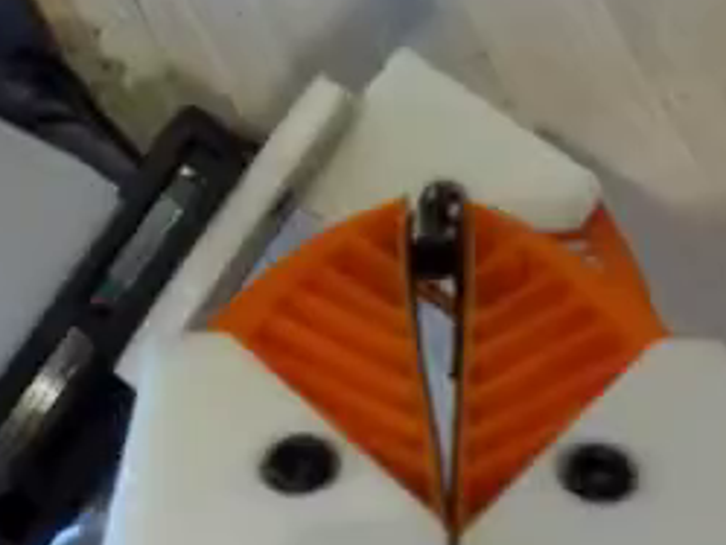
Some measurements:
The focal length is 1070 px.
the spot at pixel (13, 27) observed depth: 43.0 cm
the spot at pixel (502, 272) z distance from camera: 17.5 cm
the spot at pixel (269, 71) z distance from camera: 41.1 cm
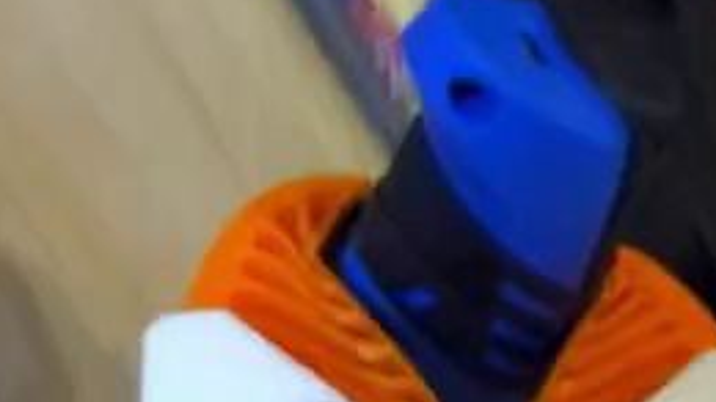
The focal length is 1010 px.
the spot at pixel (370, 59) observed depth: 48.5 cm
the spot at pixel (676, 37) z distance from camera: 285.3 cm
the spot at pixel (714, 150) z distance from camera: 292.1 cm
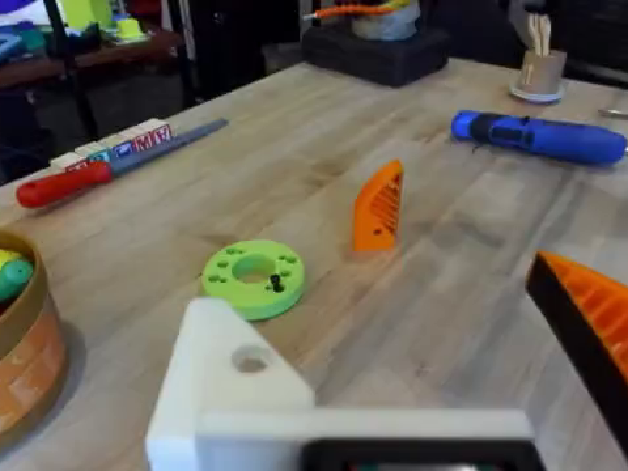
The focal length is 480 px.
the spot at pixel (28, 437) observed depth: 31.2 cm
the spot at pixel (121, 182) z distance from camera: 58.0 cm
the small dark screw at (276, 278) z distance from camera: 39.7 cm
